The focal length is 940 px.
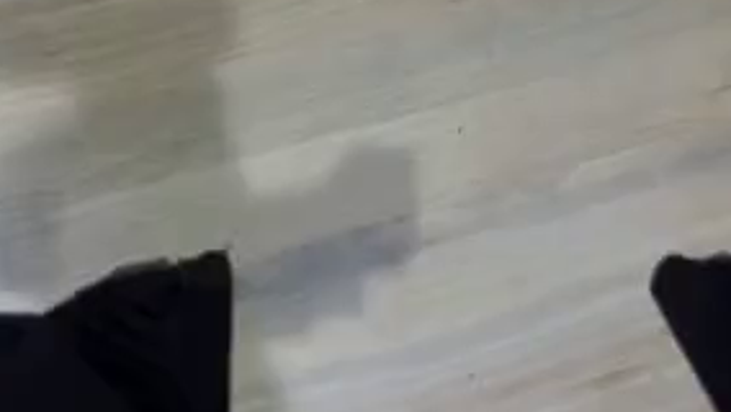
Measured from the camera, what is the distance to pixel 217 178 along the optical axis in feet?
1.385

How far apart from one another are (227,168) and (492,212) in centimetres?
13.4

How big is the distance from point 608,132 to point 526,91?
0.050m

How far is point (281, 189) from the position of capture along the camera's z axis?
43.3 cm

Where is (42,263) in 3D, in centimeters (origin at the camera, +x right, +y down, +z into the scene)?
(-14.3, 2.6, 40.0)

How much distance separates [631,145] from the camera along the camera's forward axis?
492 millimetres

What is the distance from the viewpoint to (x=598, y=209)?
49.1 cm

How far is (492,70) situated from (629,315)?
0.484 feet

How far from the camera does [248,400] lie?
440 millimetres

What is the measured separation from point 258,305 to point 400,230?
0.077 m

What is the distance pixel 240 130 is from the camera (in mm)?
423

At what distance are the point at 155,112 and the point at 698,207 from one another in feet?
0.931

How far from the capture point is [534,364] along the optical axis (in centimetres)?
48.9

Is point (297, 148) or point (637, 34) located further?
point (637, 34)

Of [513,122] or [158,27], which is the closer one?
[158,27]

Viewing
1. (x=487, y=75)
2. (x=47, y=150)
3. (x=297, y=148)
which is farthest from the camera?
(x=487, y=75)

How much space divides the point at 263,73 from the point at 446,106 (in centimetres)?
9.1

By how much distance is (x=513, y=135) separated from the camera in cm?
46.9

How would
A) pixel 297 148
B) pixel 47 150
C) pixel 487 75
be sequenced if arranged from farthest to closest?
pixel 487 75
pixel 297 148
pixel 47 150

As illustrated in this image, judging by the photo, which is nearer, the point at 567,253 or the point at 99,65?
the point at 99,65

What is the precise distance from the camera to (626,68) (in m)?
0.486

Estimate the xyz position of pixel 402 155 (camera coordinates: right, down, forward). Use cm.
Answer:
(1.7, -2.4, 45.1)

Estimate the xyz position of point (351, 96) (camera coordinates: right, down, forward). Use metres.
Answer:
(-0.007, -0.051, 0.439)
